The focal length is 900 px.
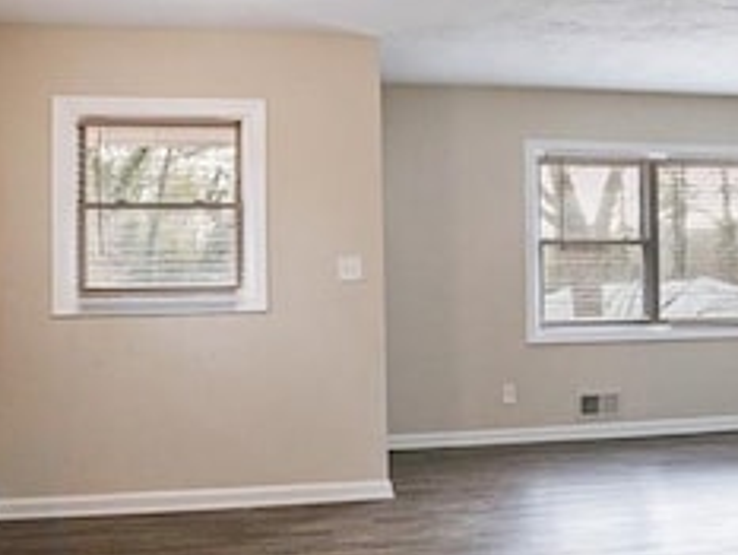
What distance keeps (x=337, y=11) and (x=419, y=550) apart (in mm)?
2537

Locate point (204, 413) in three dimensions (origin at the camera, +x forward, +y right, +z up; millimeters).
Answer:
(4675, -844, -701)

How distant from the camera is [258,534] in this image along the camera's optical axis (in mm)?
4219

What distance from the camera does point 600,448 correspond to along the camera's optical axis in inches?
238

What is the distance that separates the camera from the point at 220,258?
4.71 metres

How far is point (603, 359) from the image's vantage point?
636cm

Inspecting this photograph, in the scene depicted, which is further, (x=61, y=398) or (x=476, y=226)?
(x=476, y=226)

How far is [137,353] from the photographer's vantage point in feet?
15.2

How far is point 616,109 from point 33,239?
13.4ft

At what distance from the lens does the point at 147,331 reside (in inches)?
183

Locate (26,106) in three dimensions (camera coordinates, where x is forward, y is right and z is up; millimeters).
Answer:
(4534, -1705, 857)

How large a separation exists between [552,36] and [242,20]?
167 centimetres

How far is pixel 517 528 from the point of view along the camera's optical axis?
4310 millimetres

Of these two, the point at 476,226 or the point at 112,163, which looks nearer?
the point at 112,163

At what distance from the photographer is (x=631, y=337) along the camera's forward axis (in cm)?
639

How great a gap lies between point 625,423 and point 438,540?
273 centimetres

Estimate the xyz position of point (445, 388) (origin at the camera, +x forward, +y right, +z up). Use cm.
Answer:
(618, 53, -76)

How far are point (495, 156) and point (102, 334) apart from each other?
3.00 metres

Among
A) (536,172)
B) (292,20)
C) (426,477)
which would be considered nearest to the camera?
(292,20)

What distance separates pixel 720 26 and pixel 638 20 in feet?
1.59

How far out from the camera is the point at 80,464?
4609 mm

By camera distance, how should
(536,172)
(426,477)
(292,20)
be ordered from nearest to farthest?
(292,20), (426,477), (536,172)
